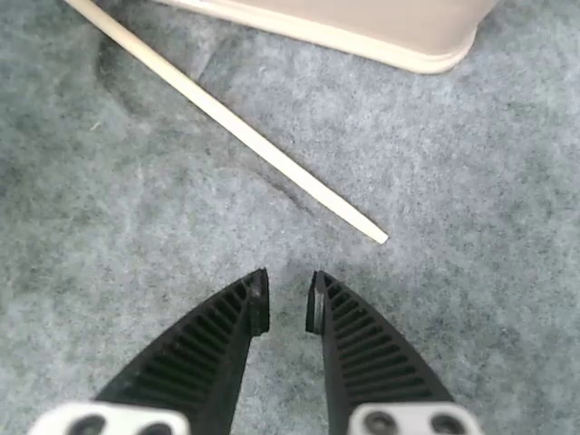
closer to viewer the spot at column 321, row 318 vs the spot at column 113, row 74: spot at column 321, row 318
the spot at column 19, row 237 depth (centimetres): 14
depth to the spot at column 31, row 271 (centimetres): 14
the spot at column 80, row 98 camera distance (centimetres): 15
